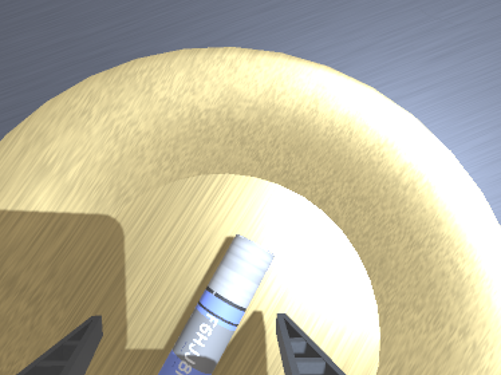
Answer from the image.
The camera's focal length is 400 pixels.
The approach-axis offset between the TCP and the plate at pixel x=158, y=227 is 1 in.
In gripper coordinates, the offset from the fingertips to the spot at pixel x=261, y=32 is 1 in to the right, 4 in up and 2 in forward.
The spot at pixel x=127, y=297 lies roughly 1 in from the fingertips.
